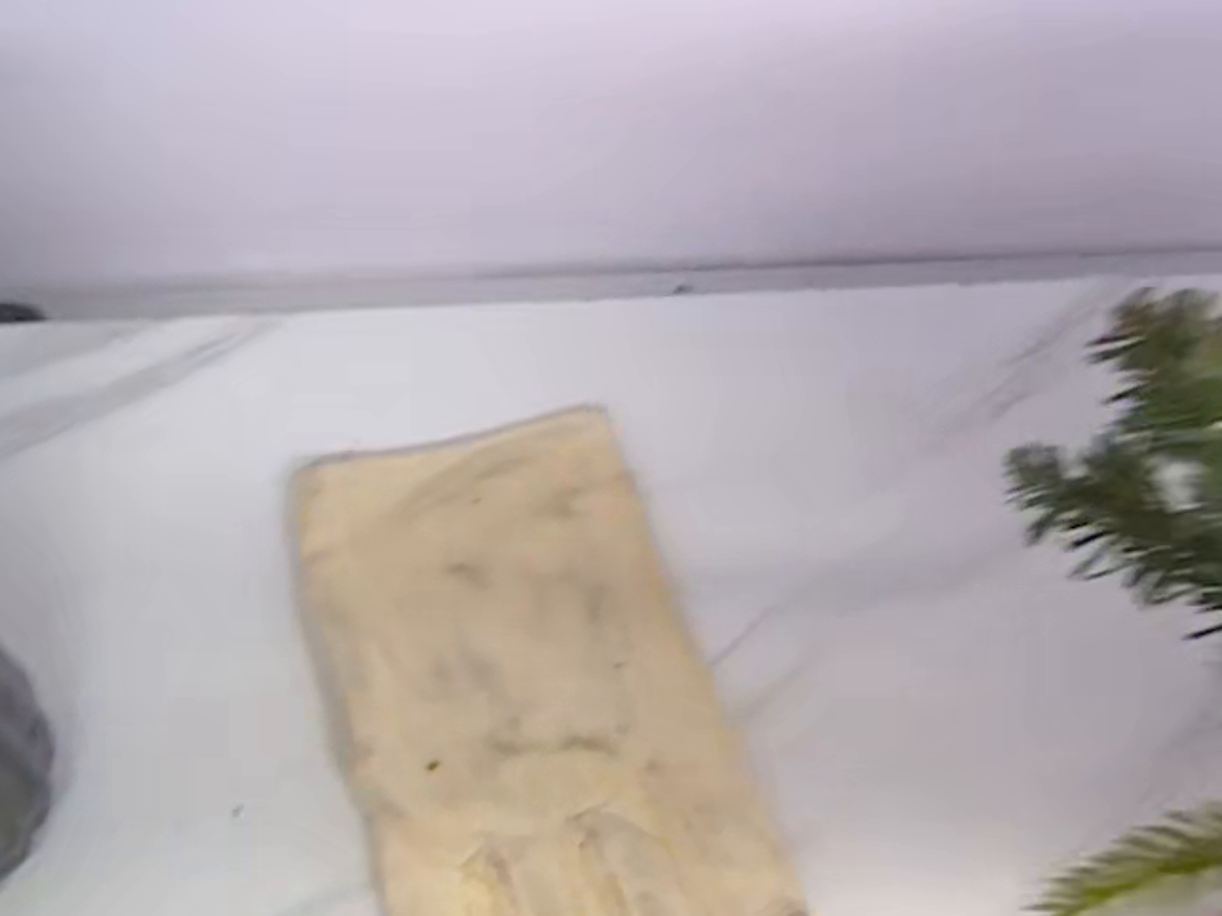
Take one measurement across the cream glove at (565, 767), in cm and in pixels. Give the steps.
Real size ≈ 12.9 cm
Edges: (365, 813), (732, 730)
Size in pixels = √((732 − 365)² + (813 − 730)²) = 376 px
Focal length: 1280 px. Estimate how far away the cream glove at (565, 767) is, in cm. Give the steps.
Depth = focal length × real size ÷ size in pixels = 1280 × 12.9 ÷ 376 = 43.9 cm
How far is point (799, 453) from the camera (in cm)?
52.6
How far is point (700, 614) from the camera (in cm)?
48.2
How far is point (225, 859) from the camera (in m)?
0.42
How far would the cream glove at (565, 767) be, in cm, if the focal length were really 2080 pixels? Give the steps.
Depth = focal length × real size ÷ size in pixels = 2080 × 12.9 ÷ 376 = 71.4 cm
